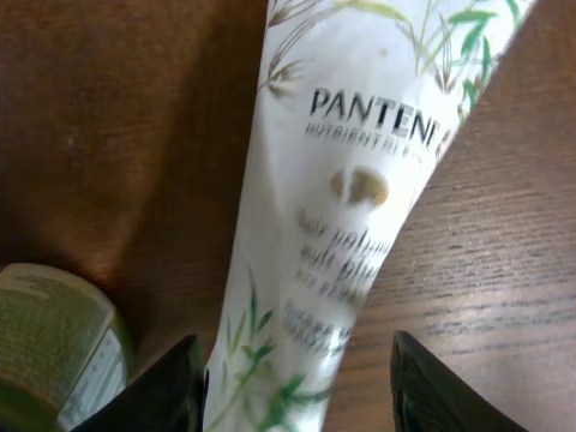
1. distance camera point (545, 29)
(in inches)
4.7
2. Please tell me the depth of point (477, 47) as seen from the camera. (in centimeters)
8.8
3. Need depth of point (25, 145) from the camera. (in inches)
4.6
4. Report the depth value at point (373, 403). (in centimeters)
15.7
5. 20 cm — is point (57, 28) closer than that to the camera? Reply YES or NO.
YES.
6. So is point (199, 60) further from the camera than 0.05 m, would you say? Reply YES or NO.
YES.
